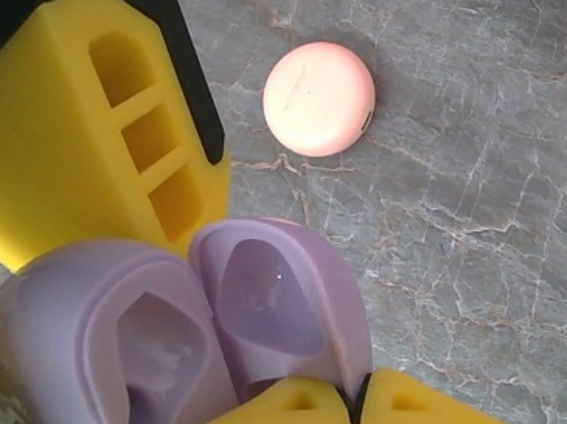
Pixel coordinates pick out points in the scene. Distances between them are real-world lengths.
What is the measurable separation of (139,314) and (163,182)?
0.026 m

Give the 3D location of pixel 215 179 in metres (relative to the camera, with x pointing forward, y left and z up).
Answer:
(0.106, 0.011, 0.006)

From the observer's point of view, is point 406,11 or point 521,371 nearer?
point 521,371

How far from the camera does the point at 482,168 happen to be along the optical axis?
23.7 centimetres

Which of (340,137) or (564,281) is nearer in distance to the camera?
(564,281)

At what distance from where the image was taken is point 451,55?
0.247 m

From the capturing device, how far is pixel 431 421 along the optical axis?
7.4cm

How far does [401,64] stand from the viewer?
0.257 m

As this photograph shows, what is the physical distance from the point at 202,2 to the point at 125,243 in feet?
0.836

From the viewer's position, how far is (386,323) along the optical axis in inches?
9.86

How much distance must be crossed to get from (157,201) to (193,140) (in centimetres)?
1.2

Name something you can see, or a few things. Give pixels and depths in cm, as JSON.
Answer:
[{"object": "lid", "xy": [269, 297], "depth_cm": 8.5}]

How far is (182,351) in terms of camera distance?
0.083m

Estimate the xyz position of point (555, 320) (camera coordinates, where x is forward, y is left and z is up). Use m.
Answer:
(0.220, -0.102, -0.041)

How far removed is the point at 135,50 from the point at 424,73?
0.184 metres

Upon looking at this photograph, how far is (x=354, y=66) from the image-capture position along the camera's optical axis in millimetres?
249

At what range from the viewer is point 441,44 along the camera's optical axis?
0.250 m
